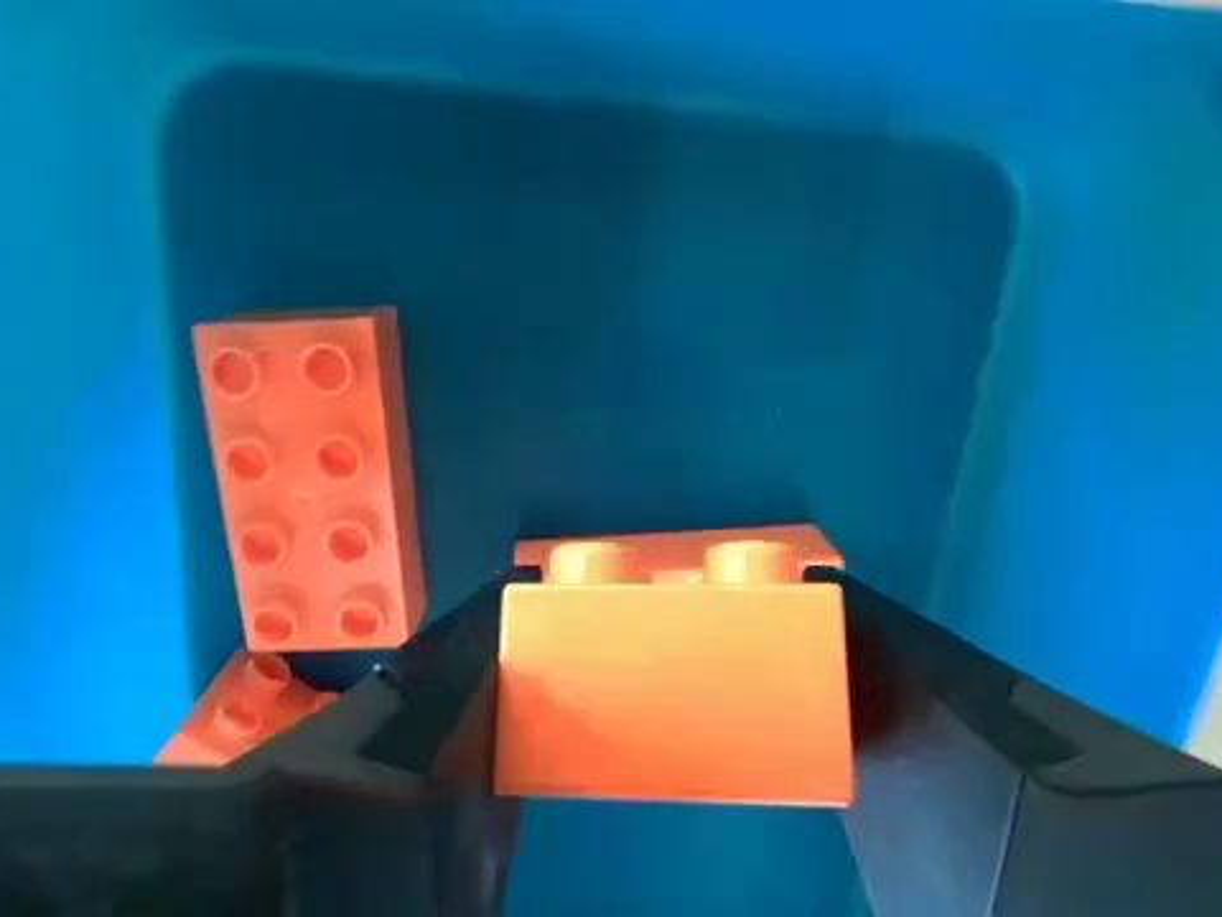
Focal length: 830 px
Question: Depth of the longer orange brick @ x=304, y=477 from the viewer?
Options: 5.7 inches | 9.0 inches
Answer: 5.7 inches

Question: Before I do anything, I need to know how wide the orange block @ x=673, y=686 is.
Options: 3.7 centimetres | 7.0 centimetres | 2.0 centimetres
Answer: 2.0 centimetres

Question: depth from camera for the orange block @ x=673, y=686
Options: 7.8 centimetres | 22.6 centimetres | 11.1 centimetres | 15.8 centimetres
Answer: 7.8 centimetres

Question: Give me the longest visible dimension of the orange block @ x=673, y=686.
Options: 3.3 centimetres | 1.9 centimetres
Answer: 3.3 centimetres

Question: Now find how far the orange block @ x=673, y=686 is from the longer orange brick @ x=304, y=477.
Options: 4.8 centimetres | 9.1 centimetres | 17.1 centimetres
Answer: 9.1 centimetres

